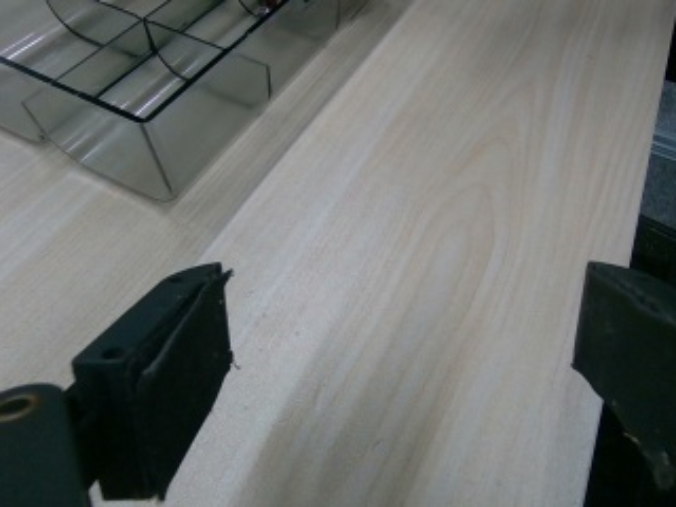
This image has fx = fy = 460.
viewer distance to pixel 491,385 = 0.14 m
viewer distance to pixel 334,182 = 0.18 m
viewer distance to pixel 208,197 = 0.18 m
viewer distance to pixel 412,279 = 0.16 m
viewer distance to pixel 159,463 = 0.07 m
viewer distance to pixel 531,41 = 0.24 m
